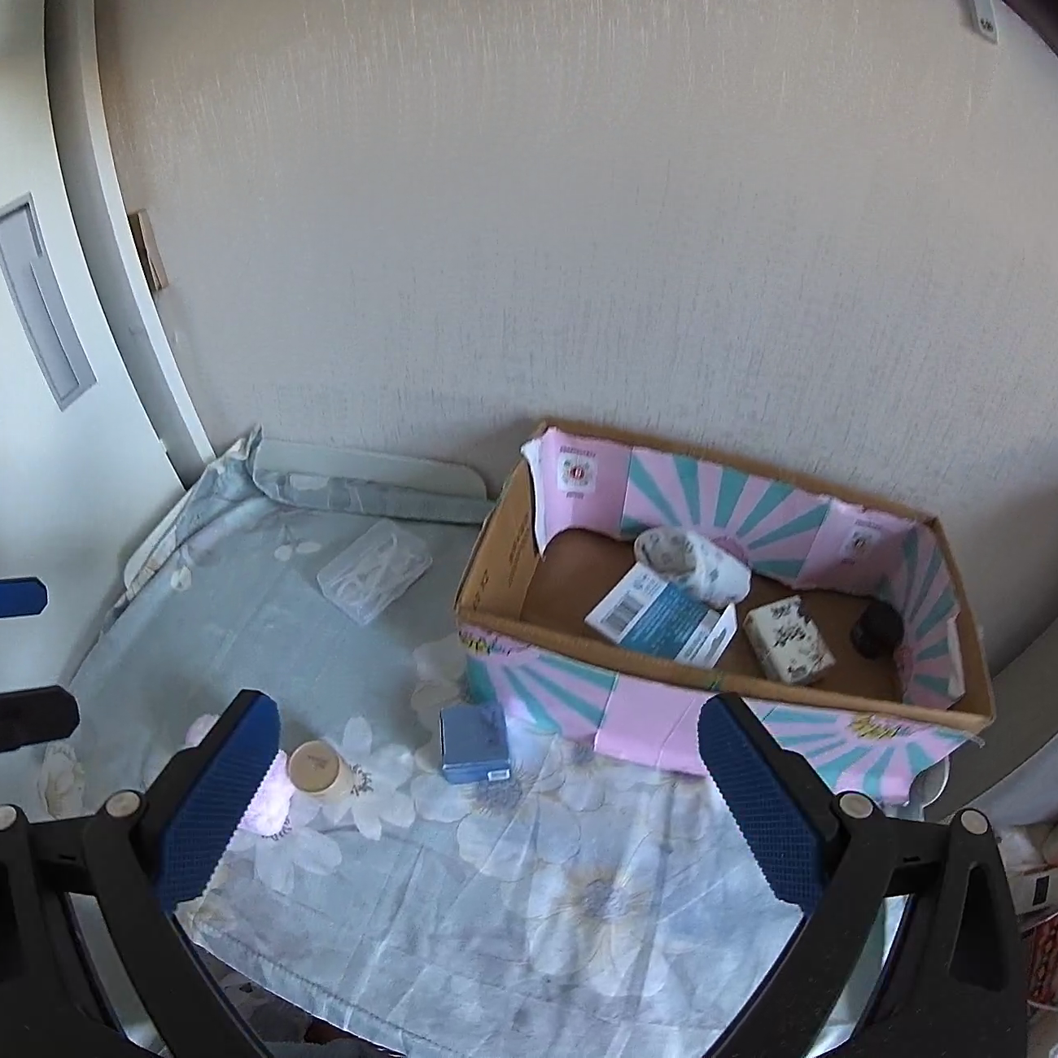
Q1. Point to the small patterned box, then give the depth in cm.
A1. <789, 640>, 29.7 centimeters

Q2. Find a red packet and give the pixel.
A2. red packet not found

